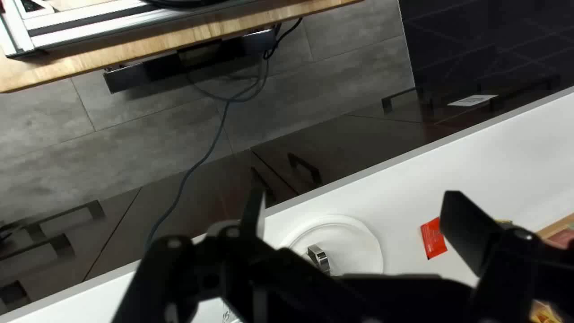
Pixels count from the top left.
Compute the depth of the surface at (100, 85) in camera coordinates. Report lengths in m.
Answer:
1.229m
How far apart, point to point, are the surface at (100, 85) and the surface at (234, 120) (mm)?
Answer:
508mm
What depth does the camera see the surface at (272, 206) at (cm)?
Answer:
60.5cm
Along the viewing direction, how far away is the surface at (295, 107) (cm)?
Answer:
142.9cm
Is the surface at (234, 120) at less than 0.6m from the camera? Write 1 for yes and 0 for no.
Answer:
0
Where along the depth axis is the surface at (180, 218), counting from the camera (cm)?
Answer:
75.1cm
